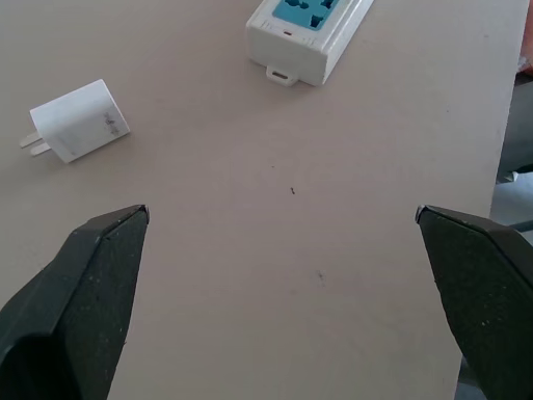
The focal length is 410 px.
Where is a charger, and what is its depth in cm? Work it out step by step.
Position in the image: (78, 122)
Edges: (55, 99), (83, 155)
Size in the image = sqrt((83 - 55)^2 + (155 - 99)^2) = 63 px
True size ≈ 3.7 cm
Distance from the camera = focal length * true size / size in the image = 410 * 3.7 / 63 = 24.1 cm
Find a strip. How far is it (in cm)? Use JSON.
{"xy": [323, 3], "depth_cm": 25.6}
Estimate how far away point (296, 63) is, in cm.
25.7
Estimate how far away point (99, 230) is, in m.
0.08
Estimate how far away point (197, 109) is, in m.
0.27
